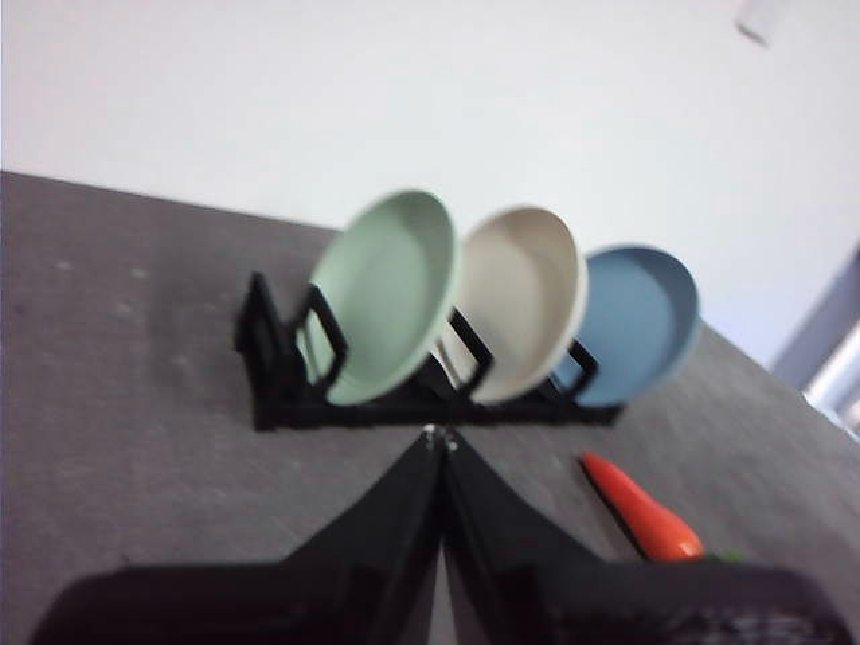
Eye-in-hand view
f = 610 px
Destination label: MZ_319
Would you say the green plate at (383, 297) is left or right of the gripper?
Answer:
left
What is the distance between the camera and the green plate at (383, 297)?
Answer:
approx. 54.8 centimetres
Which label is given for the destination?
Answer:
The destination label is MZ_319.
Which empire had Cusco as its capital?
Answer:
Cusco was the capital of the Inca Empire.
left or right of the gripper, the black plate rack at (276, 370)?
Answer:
left
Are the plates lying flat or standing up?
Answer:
Standing up, leaning at an angle
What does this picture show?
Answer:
A black gripper points toward a black rack holding green, cream and blue plates on a dark surface, with a red pepper-like object to the right.
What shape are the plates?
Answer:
Round and shallow
